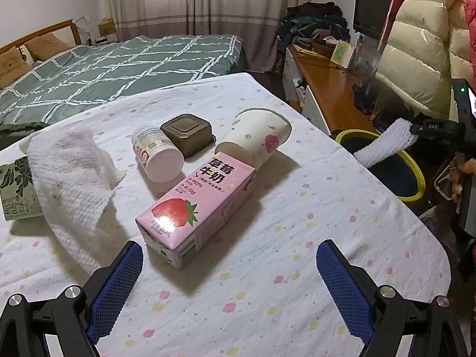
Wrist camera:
Measured across, the paper cup at <258, 130> comes to 6.0 centimeters.
In camera coordinates, the white dotted cloth at <242, 335> has a depth of 15.3 centimeters.
From the camera's viewpoint, the farther of the paper cup at <258, 130> and the pink strawberry milk carton at <178, 226> is the paper cup.
